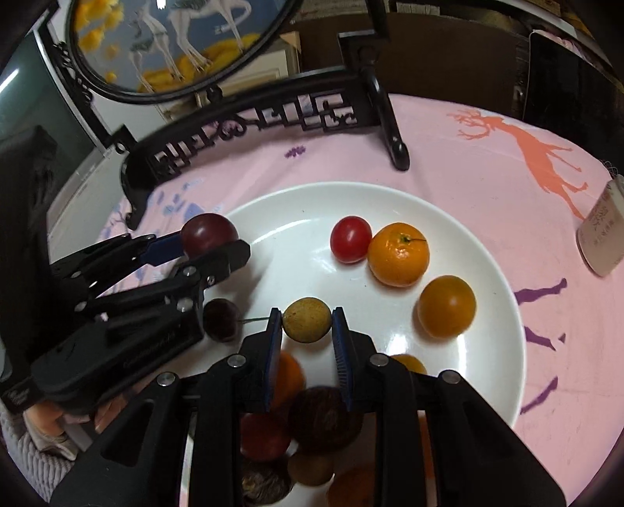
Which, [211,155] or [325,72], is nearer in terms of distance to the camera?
[325,72]

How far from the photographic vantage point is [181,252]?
0.156 metres

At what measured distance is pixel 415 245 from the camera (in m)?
0.132

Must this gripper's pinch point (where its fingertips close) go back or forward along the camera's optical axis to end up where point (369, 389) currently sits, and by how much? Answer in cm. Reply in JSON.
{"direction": "back", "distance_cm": 6.0}

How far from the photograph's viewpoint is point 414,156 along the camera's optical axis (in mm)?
228

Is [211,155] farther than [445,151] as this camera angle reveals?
Yes

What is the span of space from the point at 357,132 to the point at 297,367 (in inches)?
10.63

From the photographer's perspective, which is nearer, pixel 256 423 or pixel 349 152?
pixel 256 423

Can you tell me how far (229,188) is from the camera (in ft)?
0.879

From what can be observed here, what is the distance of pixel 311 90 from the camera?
222 millimetres

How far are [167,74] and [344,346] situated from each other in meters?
0.313

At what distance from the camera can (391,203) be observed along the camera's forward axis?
16.5 centimetres

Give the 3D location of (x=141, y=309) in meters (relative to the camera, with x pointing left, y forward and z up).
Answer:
(0.069, 0.080, -0.023)

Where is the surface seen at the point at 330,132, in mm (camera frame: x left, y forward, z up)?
(-27, 277, 155)

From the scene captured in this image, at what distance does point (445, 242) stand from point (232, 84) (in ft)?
3.950

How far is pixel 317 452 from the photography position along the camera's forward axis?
3.71 inches

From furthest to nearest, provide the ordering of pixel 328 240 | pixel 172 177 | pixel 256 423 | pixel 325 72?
pixel 172 177
pixel 325 72
pixel 328 240
pixel 256 423

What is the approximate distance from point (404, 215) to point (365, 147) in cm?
13.4

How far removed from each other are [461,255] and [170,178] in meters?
0.387

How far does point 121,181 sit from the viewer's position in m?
0.265

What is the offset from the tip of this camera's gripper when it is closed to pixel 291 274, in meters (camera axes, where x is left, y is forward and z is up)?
(0.014, 0.052, 0.022)

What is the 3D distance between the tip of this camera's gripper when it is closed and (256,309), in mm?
59

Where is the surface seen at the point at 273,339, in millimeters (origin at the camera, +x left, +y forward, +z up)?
(15, 95, -35)

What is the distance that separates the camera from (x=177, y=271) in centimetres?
10.8

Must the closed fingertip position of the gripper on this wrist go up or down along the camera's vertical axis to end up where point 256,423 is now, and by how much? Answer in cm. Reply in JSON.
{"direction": "down", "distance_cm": 5.1}

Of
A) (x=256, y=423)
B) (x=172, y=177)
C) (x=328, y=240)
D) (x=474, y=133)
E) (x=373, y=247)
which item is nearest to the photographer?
(x=256, y=423)

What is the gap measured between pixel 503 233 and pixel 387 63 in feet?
2.752
